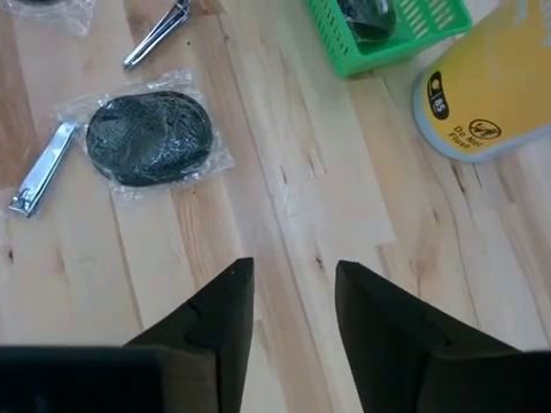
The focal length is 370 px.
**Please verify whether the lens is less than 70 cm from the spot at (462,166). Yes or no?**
yes

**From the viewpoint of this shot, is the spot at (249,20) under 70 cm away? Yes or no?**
yes

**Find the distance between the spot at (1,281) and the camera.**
25.5 cm

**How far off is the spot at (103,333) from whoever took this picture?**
26.4 cm

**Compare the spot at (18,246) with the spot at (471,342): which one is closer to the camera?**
the spot at (471,342)

